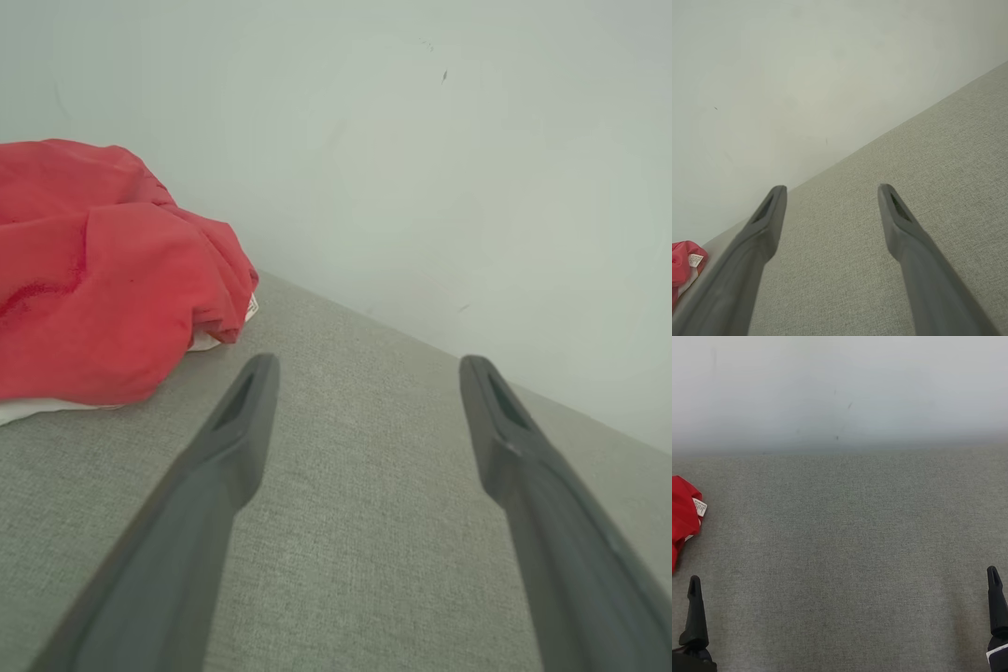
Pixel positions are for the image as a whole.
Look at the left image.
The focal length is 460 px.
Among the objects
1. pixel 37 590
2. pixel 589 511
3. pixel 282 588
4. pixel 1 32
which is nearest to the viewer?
pixel 589 511

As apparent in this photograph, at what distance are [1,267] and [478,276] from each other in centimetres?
57.5

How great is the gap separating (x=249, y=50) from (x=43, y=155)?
0.357m

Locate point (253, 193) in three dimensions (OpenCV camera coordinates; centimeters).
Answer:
(-10.8, -18.8, 60.7)

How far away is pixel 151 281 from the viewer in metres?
0.231

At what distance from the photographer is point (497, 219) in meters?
0.611

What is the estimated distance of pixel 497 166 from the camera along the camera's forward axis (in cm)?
58.0

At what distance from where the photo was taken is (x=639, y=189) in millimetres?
584

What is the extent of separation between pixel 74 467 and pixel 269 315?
0.201 m

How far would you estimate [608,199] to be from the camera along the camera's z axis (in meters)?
0.592

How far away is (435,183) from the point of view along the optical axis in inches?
23.33

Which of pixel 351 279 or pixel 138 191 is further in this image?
pixel 351 279

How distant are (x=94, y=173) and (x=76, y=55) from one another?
1.315 feet

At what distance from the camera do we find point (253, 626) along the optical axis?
0.617 ft

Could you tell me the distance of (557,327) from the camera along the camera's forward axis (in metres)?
0.682

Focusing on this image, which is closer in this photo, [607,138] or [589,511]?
[589,511]

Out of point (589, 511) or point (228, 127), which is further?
point (228, 127)

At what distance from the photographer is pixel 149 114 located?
0.568 meters

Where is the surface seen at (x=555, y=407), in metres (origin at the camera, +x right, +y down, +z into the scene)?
(0.263, 0.086, 0.525)

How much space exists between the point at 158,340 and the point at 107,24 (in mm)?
502

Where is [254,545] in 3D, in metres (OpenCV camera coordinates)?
(-0.040, 0.102, 0.215)

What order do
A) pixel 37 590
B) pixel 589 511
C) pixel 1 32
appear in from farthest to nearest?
pixel 1 32 → pixel 37 590 → pixel 589 511

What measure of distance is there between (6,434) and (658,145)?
72.7 cm
